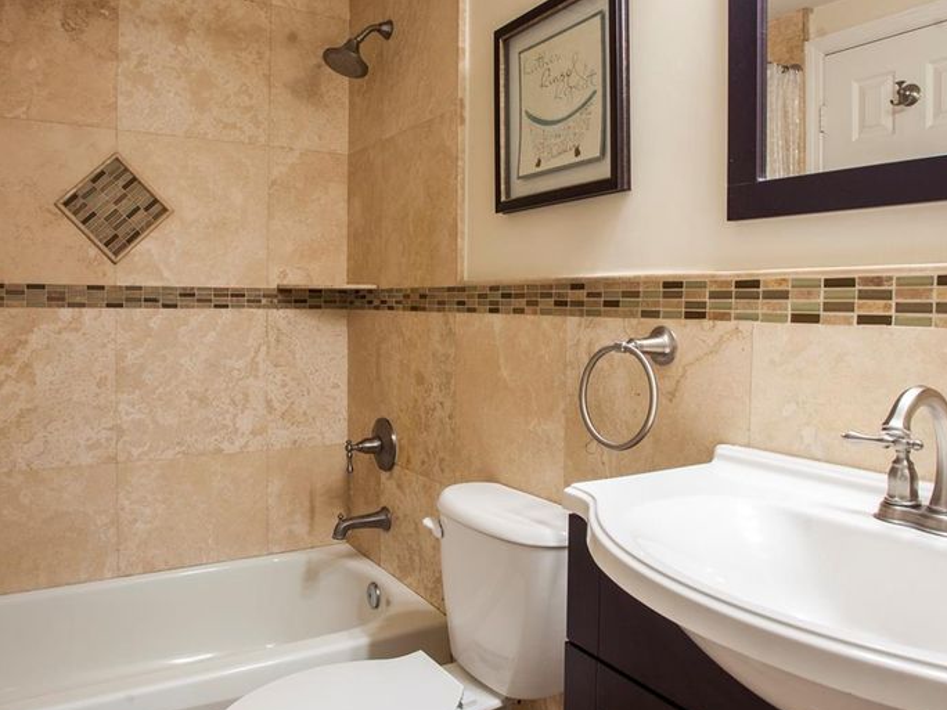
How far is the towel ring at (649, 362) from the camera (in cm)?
130.5
